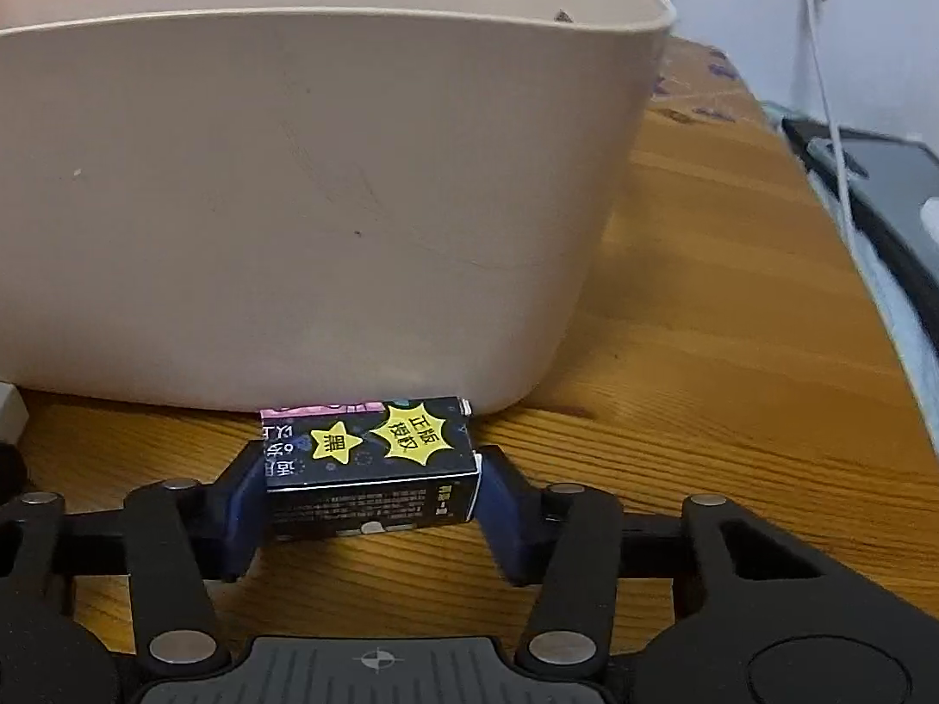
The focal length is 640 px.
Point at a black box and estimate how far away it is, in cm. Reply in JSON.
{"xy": [369, 466], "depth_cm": 13.0}
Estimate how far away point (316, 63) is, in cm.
9.8
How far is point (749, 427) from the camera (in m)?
0.181
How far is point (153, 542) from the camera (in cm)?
7.9
